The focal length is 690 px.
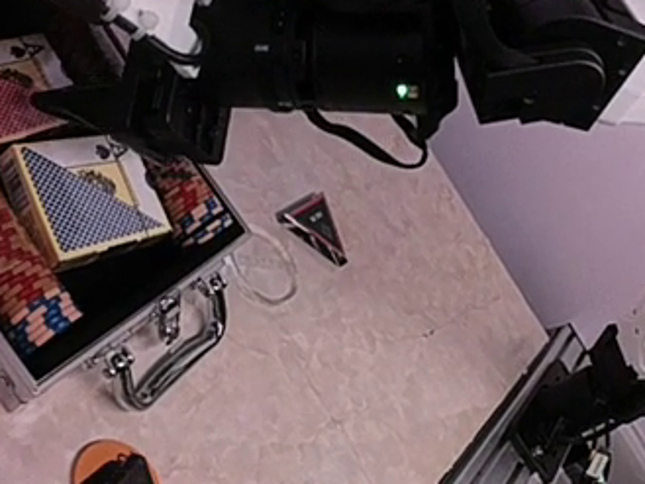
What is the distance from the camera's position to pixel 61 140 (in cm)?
35.8

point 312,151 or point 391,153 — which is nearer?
point 312,151

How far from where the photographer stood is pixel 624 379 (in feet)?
1.99

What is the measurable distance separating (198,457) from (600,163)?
2.135ft

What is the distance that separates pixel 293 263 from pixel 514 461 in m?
0.28

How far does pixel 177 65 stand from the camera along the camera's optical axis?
0.28 meters

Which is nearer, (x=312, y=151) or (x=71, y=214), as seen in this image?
(x=71, y=214)

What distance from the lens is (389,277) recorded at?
2.028ft

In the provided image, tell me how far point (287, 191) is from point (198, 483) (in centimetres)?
27.5

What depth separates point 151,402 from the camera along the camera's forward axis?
0.36 meters

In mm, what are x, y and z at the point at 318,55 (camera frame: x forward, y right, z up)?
(287, -3, 79)

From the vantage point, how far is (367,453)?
47.4cm

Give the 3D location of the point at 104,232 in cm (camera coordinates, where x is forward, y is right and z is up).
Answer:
(35.7, -11.6, 0.3)

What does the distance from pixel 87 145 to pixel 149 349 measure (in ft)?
0.39

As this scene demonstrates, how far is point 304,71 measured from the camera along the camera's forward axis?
0.957ft

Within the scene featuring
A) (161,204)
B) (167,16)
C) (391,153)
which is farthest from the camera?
(391,153)

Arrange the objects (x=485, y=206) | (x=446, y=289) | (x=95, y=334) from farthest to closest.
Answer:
(x=485, y=206) → (x=446, y=289) → (x=95, y=334)

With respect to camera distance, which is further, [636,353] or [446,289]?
[446,289]

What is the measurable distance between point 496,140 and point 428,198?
0.597 ft

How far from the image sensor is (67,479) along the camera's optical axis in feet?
1.01

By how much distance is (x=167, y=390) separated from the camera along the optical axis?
0.38 metres

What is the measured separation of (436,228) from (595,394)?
0.24 meters

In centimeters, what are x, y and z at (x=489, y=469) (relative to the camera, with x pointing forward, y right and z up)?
(56.8, 13.8, -19.9)
